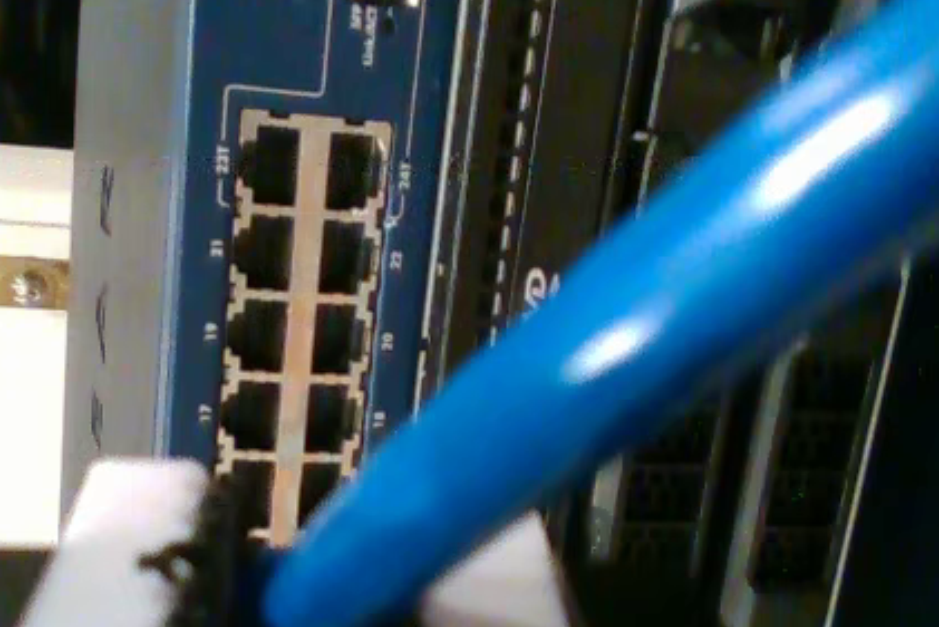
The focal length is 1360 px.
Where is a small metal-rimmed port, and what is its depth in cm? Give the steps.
Position in the image: (270, 159)
Opposite edges: (269, 126), (269, 204)
Span in pixels = 204 - 126 = 78 px
Actual span ≈ 1.3 cm
Distance = focal length * actual span / span in pixels = 1360 * 1.3 / 78 = 22.7 cm
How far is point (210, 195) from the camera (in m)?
0.23
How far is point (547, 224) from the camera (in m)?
0.23
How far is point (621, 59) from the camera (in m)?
0.23
